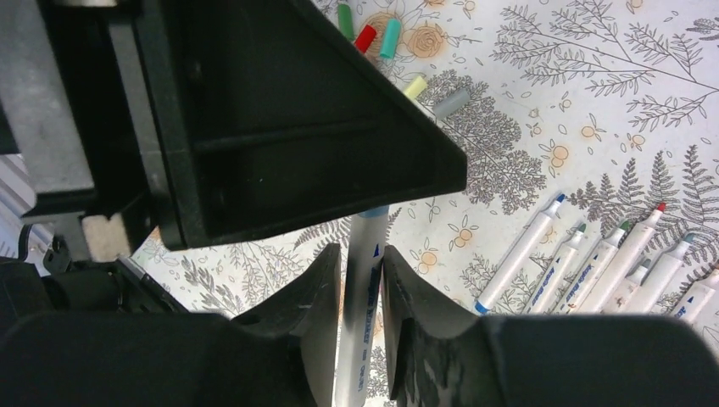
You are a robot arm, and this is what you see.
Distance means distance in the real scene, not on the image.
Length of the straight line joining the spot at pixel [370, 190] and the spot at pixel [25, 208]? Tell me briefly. ~21.5 inches
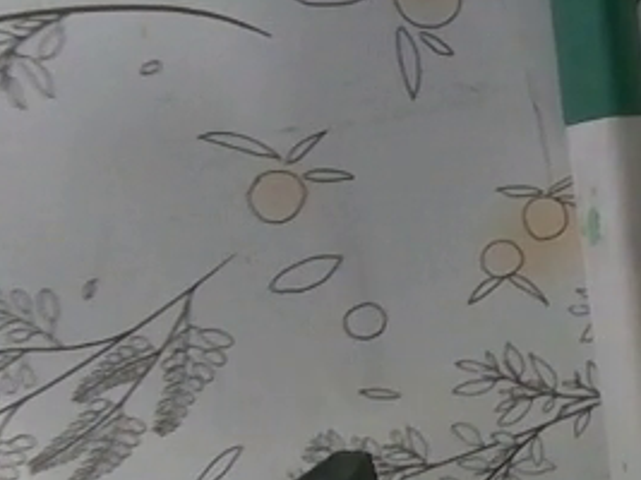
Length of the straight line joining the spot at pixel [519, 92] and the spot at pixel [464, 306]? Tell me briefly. ~1.3 inches
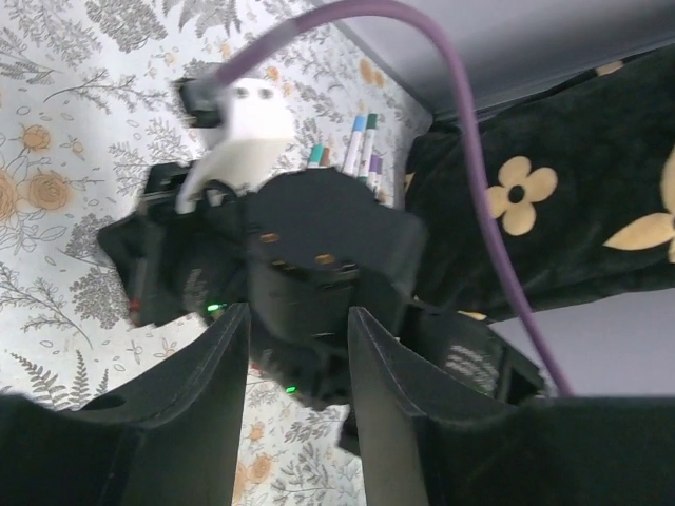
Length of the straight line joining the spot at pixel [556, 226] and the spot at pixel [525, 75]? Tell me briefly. ~14.4 inches
